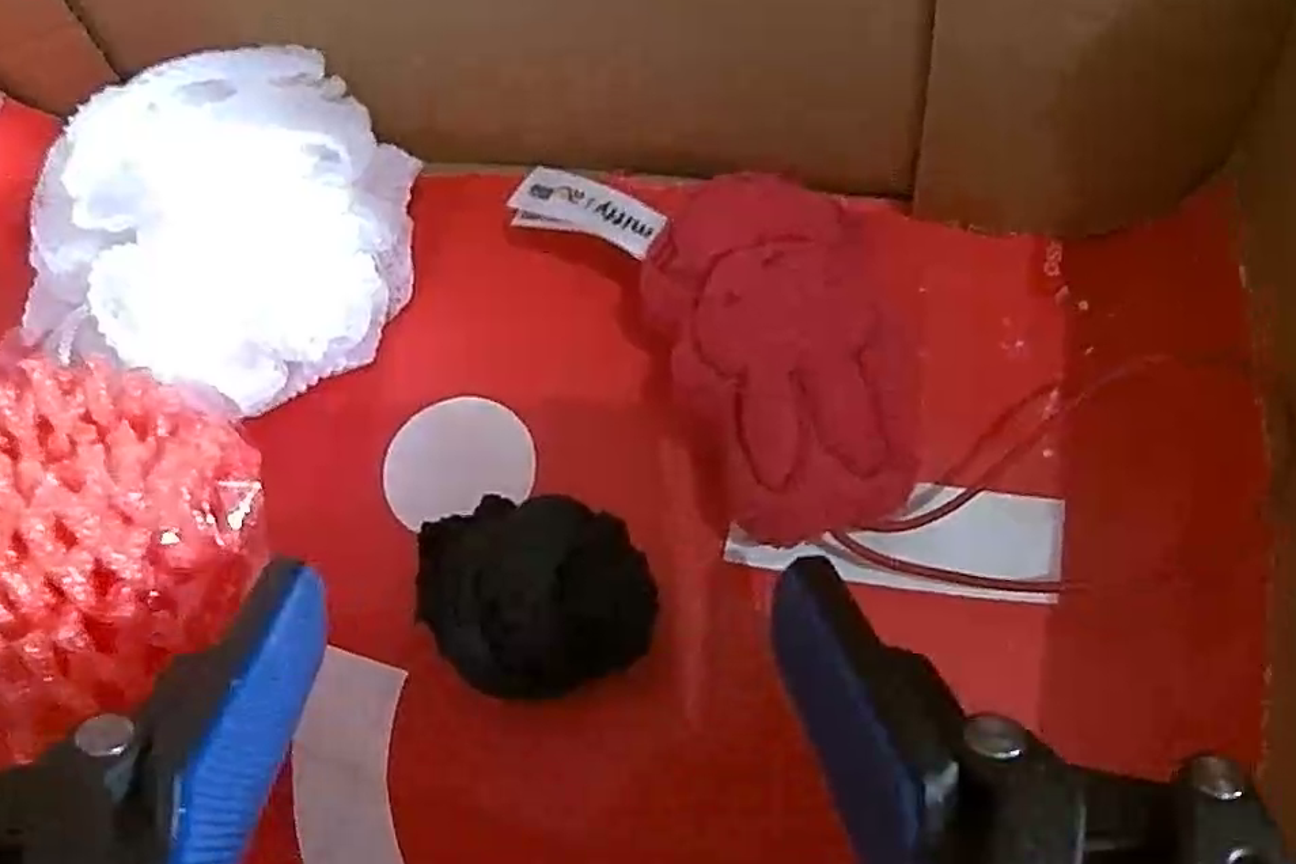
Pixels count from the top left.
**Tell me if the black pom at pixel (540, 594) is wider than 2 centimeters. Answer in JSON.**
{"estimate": true}

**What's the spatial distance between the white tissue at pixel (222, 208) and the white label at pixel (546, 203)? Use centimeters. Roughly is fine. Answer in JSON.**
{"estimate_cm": 7}

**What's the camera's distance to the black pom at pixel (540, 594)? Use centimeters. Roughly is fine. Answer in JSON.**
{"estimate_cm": 12}

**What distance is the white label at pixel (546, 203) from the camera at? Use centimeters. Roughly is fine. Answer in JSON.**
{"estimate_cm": 17}

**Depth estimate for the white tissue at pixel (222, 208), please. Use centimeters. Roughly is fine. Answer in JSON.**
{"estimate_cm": 14}

